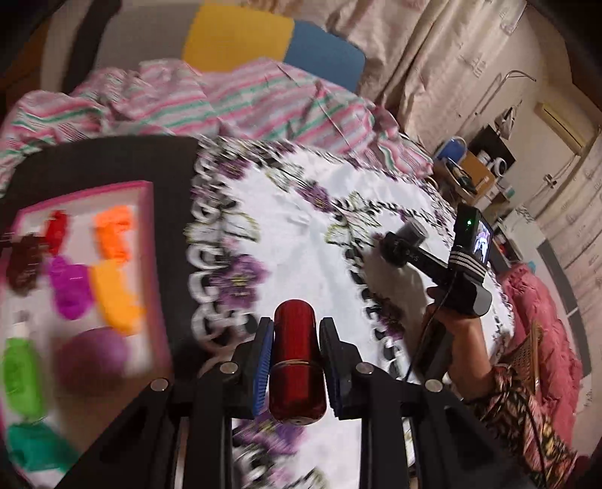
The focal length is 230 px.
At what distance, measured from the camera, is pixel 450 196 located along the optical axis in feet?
5.703

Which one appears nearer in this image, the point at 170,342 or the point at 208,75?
the point at 170,342

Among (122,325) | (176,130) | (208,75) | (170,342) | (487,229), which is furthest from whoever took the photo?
(208,75)

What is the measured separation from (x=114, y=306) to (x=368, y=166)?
608 millimetres

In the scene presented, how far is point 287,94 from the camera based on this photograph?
53.0cm

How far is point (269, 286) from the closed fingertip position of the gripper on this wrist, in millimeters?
96

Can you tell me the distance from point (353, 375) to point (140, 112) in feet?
2.088

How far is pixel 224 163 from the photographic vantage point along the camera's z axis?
312mm

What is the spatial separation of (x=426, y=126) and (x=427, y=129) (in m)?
0.030

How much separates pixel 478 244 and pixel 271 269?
238 millimetres

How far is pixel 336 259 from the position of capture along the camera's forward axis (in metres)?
0.289

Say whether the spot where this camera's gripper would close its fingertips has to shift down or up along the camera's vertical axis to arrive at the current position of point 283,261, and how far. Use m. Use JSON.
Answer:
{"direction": "up", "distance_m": 0.037}

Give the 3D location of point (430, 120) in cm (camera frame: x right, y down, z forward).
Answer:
(91.6, -97.0, 114.8)

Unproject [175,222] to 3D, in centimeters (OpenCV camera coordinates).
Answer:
(-13.4, -4.5, 23.0)

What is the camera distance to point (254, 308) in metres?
0.202

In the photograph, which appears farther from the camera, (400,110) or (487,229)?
(400,110)

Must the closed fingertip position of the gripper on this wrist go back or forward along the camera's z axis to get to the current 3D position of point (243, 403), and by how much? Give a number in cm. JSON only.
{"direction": "back", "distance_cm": 6.7}

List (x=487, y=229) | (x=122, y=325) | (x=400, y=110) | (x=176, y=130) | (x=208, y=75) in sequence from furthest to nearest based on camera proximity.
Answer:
(x=400, y=110) > (x=208, y=75) > (x=176, y=130) > (x=487, y=229) > (x=122, y=325)

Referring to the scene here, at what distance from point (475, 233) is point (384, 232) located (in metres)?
0.190

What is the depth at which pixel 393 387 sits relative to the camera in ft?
0.214

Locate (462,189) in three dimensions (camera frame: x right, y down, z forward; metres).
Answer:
(1.316, -0.580, 1.405)

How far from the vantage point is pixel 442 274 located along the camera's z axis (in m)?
0.220

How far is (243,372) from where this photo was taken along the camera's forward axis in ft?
0.251

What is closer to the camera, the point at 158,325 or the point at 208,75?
the point at 158,325

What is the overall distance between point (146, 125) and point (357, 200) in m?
0.495

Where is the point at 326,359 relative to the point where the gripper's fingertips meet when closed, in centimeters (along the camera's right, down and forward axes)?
(1.3, 0.7, -3.6)

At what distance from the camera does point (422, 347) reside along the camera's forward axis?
0.244 meters
